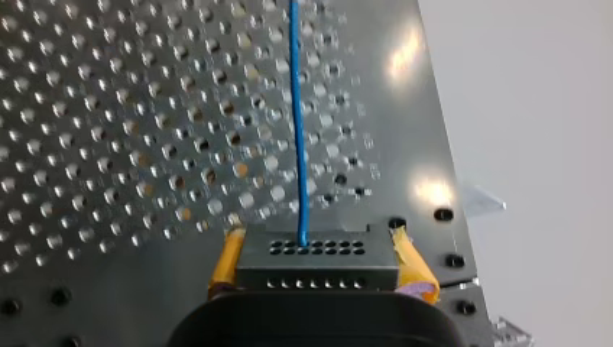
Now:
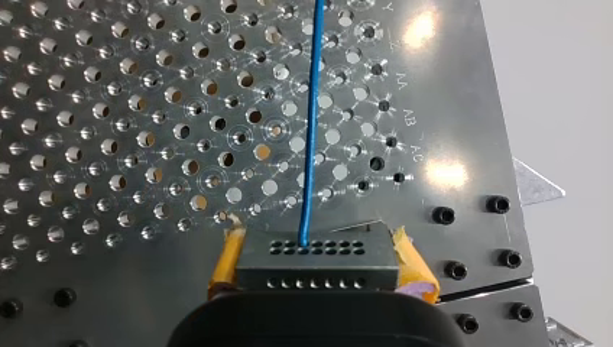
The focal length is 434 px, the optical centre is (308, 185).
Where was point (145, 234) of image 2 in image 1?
[135, 242]
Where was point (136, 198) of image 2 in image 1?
[128, 210]
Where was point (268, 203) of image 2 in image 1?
[245, 214]
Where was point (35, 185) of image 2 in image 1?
[37, 198]
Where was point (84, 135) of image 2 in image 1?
[83, 155]
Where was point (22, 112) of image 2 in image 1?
[29, 134]
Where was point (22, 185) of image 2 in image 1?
[25, 197]
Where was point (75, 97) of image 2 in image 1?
[77, 123]
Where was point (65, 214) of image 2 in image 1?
[63, 222]
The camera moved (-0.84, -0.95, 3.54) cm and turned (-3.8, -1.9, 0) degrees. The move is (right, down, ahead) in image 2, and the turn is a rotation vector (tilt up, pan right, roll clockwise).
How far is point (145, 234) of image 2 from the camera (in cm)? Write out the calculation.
Same point in image 1: (135, 242)
Lens distortion: small
Without the rotation = (135, 242) rotated by (3.8, 1.9, 0) degrees = (153, 212)
Disparity in y = 212 - 234 = -22 px
Pixels from centre = 212 - 185 = 27 px
Depth = (focal length * move down - pixels from centre * move ahead) / disparity = (434 * (-0.95) - 27 * 3.54) / (-22) = (-412.3 - 95.58) / (-22) = -507.88 / (-22) = 23.1 cm
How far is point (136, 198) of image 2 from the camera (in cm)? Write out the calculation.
Same point in image 1: (128, 210)
Lens distortion: small
Without the rotation = (128, 210) rotated by (3.8, 1.9, 0) degrees = (145, 181)
Disparity in y = 181 - 198 = -17 px
Pixels from centre = 181 - 185 = -4 px
Depth = (focal length * move down - pixels from centre * move ahead) / disparity = (434 * (-0.95) - (-4) * 3.54) / (-17) = (-412.3 - (-14.16)) / (-17) = -398.14 / (-17) = 23.4 cm
